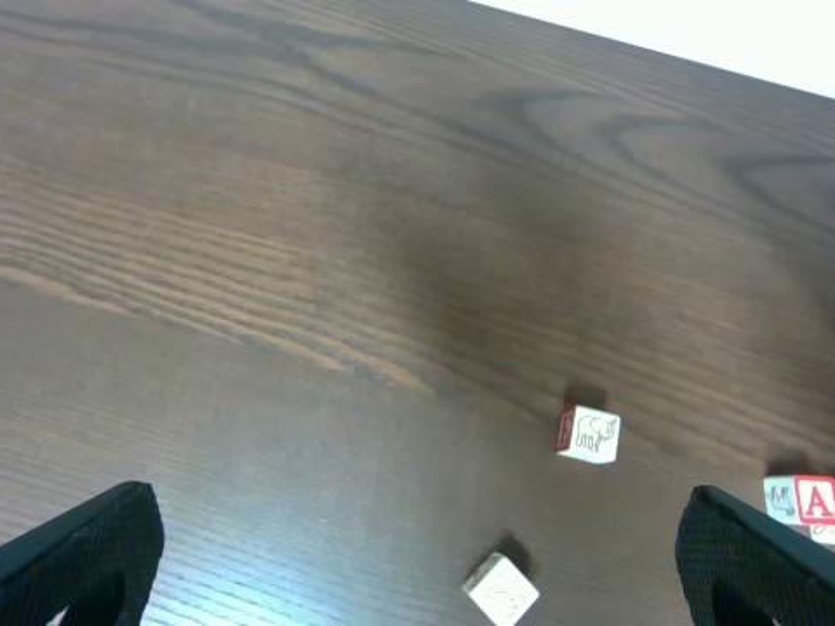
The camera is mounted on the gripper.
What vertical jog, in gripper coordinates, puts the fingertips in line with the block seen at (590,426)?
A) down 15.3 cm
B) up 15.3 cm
A
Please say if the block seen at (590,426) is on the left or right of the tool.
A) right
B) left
A
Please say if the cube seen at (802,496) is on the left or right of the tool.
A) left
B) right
B
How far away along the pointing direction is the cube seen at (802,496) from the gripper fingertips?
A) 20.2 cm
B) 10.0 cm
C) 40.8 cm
A
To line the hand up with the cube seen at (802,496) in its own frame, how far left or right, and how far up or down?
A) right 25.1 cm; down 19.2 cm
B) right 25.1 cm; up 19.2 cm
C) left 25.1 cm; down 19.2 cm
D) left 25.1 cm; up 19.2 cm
A
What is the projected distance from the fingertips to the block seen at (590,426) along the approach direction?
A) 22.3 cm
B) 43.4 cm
A
